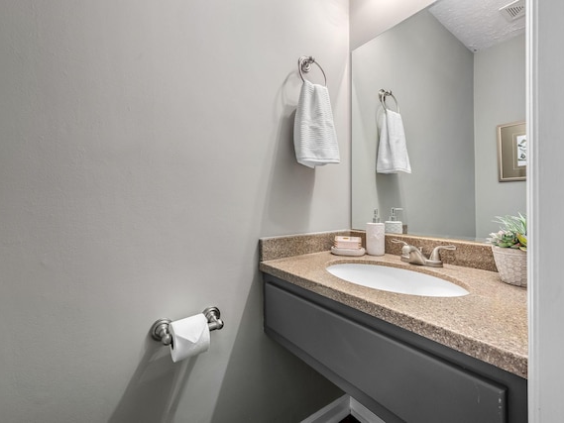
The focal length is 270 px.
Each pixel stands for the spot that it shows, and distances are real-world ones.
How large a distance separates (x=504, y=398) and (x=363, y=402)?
1.08ft

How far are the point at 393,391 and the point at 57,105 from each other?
1134mm

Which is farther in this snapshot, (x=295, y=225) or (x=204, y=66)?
(x=295, y=225)

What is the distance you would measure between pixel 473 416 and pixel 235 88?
3.73 ft

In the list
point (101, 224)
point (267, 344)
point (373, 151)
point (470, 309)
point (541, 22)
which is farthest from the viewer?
point (373, 151)

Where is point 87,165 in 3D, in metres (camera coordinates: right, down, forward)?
(-0.57, -0.13, 0.77)

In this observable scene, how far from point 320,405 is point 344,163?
1.22 m

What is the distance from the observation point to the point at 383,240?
124 centimetres

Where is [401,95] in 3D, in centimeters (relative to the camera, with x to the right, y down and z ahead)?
(56, -54, 125)

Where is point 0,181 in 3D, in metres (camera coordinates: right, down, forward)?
(-0.73, -0.08, 0.66)

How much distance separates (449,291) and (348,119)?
3.13ft

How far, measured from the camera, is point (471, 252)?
3.30 feet

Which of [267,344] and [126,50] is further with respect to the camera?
[267,344]

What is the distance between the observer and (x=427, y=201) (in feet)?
3.90

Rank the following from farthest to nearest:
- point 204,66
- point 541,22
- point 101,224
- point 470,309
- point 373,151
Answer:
1. point 373,151
2. point 204,66
3. point 101,224
4. point 470,309
5. point 541,22

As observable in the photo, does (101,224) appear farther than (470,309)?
Yes

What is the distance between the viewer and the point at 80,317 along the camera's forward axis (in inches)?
30.1

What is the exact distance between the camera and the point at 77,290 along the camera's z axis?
76 centimetres

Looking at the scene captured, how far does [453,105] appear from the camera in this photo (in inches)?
43.2

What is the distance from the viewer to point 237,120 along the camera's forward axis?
1.04 metres

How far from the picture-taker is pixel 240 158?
1.05 meters

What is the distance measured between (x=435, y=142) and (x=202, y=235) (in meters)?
1.04

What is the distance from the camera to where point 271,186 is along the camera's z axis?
1.14 metres
